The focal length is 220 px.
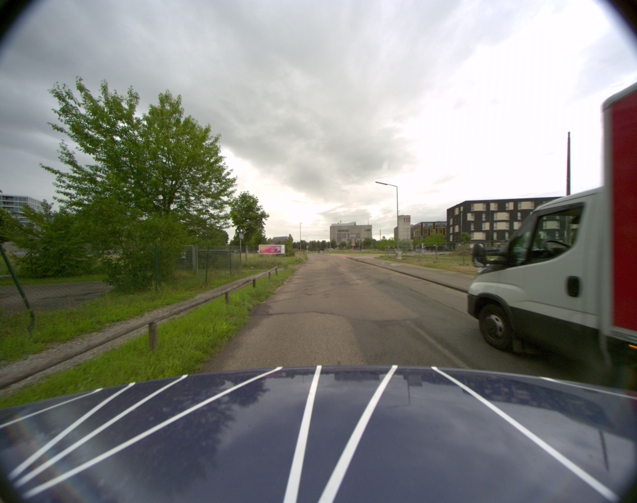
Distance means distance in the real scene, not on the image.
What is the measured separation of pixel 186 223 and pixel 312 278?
8.36m

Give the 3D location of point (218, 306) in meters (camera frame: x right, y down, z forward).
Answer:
(-2.87, 1.50, 6.36)

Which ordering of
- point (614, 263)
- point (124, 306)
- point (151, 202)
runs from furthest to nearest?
point (151, 202)
point (124, 306)
point (614, 263)

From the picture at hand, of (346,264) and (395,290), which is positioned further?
(346,264)

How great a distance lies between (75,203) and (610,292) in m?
17.2

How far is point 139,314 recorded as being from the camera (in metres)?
5.76

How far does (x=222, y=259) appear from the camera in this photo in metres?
18.6

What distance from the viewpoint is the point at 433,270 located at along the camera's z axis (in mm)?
15355

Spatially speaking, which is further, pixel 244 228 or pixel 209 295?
pixel 244 228

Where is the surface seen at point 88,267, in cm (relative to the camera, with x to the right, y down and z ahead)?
(-1462, 83, 1416)

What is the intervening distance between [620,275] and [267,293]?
321 inches

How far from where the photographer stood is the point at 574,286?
2.28m

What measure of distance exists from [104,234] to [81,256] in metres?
8.95

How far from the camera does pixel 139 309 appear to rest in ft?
20.3

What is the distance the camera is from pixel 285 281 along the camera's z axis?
468 inches

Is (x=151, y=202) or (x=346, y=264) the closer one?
(x=151, y=202)

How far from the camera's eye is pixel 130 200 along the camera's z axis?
9.69 meters

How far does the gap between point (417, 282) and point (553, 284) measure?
9220 mm

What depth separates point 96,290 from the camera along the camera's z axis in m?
10.3

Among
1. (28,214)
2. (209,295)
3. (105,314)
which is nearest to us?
(105,314)

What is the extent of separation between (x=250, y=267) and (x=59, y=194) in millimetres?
12087

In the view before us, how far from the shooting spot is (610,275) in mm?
2112

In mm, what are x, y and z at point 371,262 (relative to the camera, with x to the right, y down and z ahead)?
(5497, 963, 23915)
